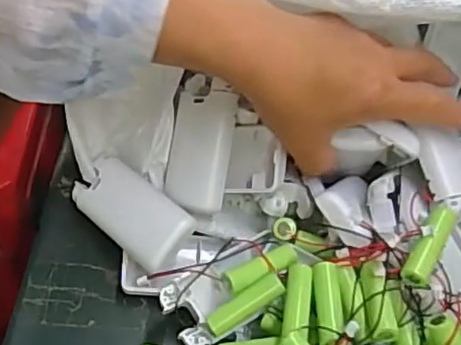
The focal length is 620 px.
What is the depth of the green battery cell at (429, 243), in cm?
34.6
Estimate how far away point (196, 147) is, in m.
0.41
